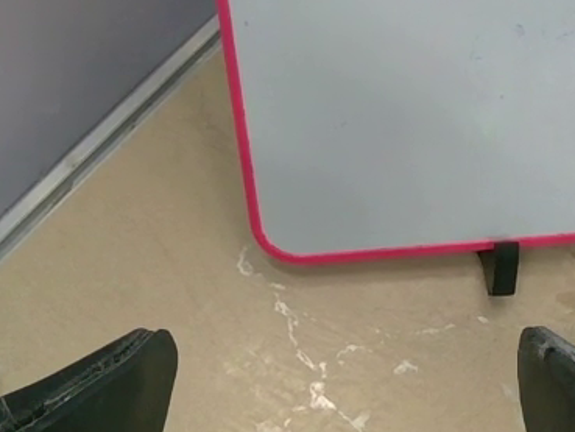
Operator: depth from camera for the point at (458, 17)
Round it. Tell me briefly.
Robot: About 31 cm from the camera.
Operator: depth from camera for the point at (363, 181)
Round it. Tell me briefly.
Robot: About 34 cm from the camera.
Operator: depth from camera for the point at (549, 409)
Round it. Tell me briefly.
Robot: About 12 cm from the camera.
Operator: depth from camera for the point at (298, 206)
Round it. Tell me briefly.
Robot: About 35 cm from the camera.
Operator: depth from camera for the point at (301, 322)
Round it. Tell me briefly.
Robot: About 38 cm from the camera.
Operator: depth from camera for the point at (446, 409)
Round it. Tell me briefly.
Robot: About 35 cm from the camera.
